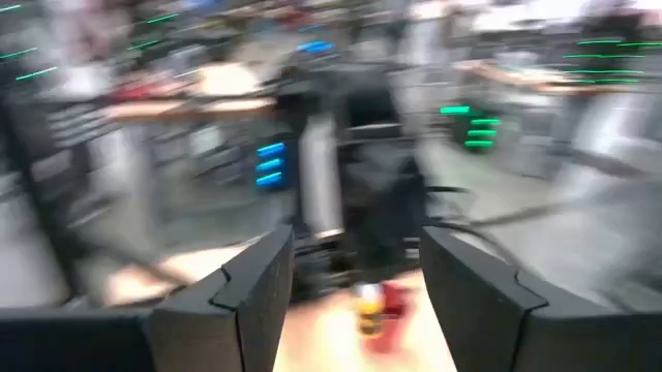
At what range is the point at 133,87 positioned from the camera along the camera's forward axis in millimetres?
1737

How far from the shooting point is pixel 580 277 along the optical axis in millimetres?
2017

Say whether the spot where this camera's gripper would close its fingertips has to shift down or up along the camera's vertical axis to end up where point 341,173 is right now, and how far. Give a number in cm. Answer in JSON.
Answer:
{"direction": "up", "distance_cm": 2.9}

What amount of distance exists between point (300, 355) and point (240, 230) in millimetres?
1622

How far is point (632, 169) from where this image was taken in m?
3.172

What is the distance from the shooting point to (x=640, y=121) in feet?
9.999

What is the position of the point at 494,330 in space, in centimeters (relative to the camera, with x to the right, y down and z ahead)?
(3.4, 3.0, 6.7)

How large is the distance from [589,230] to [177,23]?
11.536 ft

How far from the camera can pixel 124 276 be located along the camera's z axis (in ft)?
2.253

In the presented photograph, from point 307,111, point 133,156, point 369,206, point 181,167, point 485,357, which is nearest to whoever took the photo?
point 485,357

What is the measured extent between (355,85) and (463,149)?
3635mm

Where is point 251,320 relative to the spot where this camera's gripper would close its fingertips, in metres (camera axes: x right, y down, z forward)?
(-0.026, 0.008, -0.044)

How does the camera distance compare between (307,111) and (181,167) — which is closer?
(307,111)

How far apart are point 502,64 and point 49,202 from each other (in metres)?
3.858

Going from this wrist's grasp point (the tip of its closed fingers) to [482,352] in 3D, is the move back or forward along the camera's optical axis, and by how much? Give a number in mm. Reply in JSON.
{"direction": "back", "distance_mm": 37}

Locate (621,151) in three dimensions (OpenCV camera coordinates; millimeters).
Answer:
(2787, -307, 3175)

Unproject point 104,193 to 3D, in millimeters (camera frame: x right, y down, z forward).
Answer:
(-1542, 70, 2286)

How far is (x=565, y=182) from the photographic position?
3.121m

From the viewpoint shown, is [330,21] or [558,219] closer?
[558,219]

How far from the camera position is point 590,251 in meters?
2.246

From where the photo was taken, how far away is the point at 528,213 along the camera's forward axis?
2.605 meters

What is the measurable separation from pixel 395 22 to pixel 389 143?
3910 mm

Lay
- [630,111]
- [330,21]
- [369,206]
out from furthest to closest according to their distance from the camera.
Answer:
[330,21]
[630,111]
[369,206]

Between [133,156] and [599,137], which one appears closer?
[133,156]

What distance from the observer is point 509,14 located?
328.7 cm

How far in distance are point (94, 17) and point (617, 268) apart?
141.97 inches

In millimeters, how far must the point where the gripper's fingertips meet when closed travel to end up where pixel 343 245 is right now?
280
